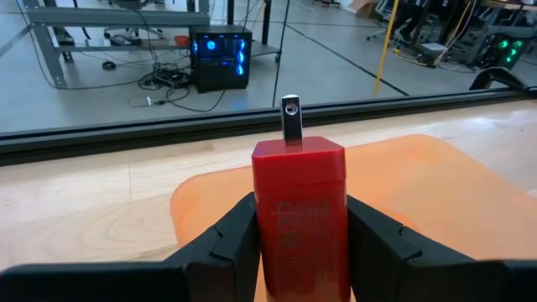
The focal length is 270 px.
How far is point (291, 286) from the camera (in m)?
0.085
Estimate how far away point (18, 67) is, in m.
2.235
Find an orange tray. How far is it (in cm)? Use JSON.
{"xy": [413, 176], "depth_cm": 26.4}
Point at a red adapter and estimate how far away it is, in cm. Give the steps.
Pixel: (299, 164)
Edges: (256, 200), (345, 197)
Apparent size = √((345 − 256)² + (200 − 197)²) = 89 px
True size ≈ 2.7 cm
Depth = focal length × true size / apparent size = 270 × 2.7 / 89 = 8.2 cm
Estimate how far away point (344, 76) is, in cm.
305.3
